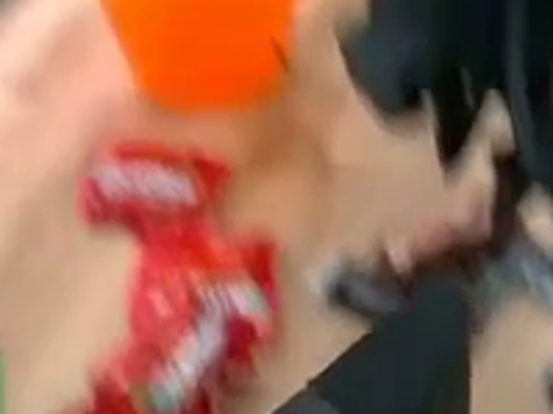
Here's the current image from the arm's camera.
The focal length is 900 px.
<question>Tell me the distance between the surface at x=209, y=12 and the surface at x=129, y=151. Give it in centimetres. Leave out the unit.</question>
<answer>10.6</answer>
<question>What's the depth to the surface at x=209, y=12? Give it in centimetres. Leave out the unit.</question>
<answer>53.1</answer>
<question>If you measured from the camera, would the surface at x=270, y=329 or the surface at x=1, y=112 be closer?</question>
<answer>surface at x=270, y=329</answer>
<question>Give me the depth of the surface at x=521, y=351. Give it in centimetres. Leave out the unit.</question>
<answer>49.1</answer>
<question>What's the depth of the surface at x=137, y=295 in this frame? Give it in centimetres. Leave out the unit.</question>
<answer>52.4</answer>
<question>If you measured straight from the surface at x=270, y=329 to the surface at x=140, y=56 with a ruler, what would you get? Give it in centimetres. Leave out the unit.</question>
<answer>19.9</answer>
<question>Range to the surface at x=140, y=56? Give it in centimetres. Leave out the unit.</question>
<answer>59.0</answer>
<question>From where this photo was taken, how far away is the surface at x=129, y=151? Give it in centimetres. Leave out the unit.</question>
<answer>58.3</answer>
